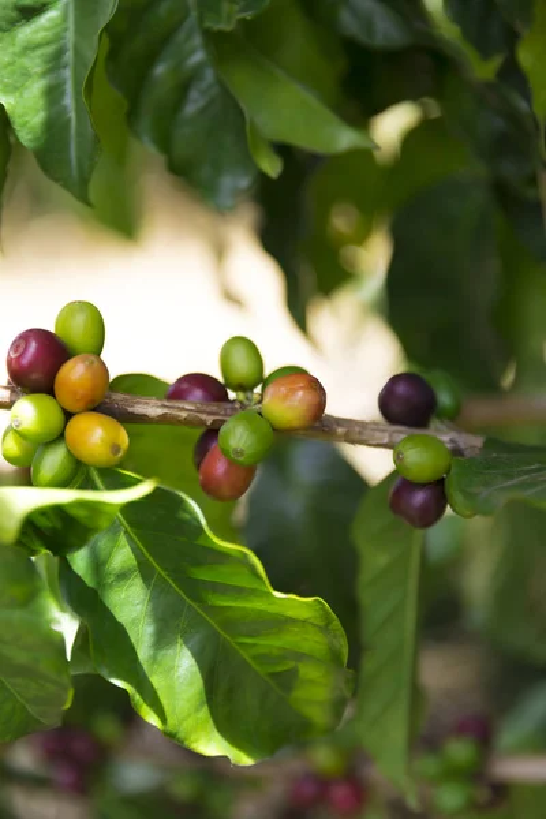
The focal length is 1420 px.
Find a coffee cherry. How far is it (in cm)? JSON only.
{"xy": [36, 359], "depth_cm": 33.2}
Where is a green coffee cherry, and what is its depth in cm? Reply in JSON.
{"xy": [422, 459], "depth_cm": 34.6}
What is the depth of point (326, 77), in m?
0.431
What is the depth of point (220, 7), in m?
0.366
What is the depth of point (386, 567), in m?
0.425
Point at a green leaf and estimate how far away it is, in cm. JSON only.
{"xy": [386, 634], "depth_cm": 43.2}
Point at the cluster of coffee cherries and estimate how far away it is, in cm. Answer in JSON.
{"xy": [253, 417], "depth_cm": 34.0}
